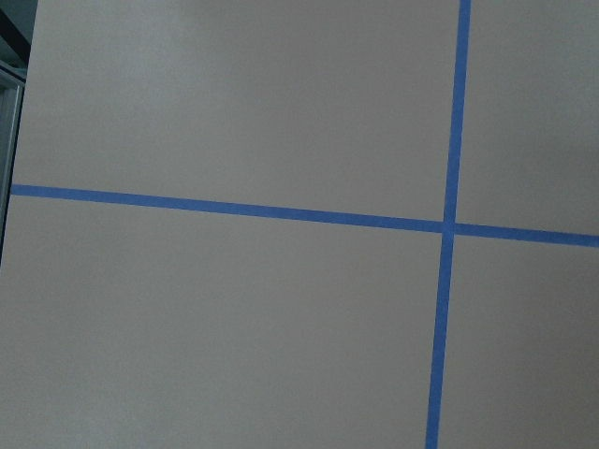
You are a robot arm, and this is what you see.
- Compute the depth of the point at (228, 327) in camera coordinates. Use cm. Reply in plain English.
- From where the picture was taken, the point at (228, 327) is about 34.9 centimeters away.
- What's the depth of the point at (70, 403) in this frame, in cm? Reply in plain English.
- Measured from the camera, the point at (70, 403) is 35.4 centimeters away.
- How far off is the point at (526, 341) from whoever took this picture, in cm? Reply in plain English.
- From the lens, the point at (526, 341) is about 33.3 centimeters away.
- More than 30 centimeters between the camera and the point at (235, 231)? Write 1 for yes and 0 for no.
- 1
